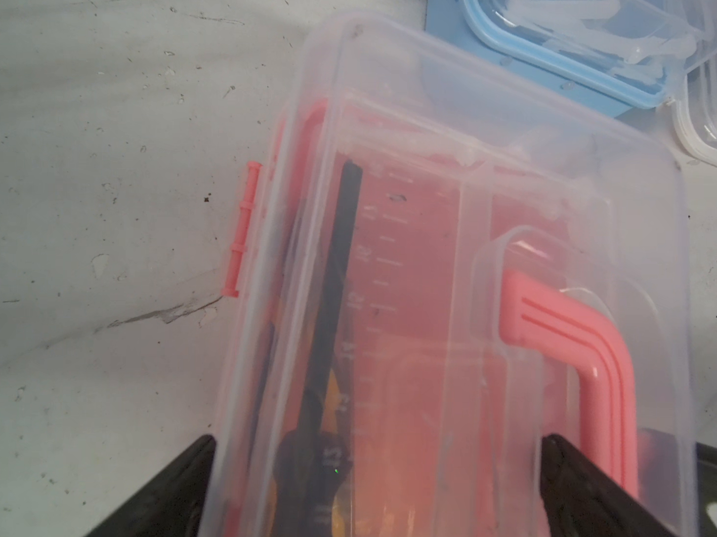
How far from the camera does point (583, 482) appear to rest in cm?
7.2

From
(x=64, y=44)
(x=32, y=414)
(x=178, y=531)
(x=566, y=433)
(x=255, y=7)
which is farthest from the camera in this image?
(x=255, y=7)

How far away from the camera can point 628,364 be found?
4.10 inches

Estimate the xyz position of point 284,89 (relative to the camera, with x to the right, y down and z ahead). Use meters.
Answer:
(-0.046, -0.106, 0.213)

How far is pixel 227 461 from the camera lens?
0.328 ft

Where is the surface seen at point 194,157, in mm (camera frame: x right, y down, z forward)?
(-92, -59, 195)

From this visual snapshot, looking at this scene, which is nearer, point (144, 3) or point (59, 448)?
point (59, 448)

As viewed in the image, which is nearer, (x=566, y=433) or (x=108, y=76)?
(x=566, y=433)

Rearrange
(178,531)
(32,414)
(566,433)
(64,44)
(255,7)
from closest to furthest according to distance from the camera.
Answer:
(178,531)
(566,433)
(32,414)
(64,44)
(255,7)

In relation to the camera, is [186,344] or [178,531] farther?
[186,344]

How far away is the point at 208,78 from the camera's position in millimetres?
203

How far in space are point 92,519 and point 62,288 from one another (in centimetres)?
10.2

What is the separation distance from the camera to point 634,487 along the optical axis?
0.307 feet

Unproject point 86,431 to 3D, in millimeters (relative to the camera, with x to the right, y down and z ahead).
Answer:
(-127, 72, 165)

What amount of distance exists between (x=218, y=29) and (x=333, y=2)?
8.0 cm

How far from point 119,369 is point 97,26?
175 mm

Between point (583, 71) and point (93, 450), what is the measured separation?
0.32 m

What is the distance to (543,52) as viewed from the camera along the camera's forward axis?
6.99 inches

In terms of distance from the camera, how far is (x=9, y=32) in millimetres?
183

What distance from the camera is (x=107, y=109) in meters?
0.19

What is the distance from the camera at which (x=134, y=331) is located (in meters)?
0.17

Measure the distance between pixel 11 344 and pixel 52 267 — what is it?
0.04 m

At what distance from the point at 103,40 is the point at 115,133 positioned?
0.05 meters
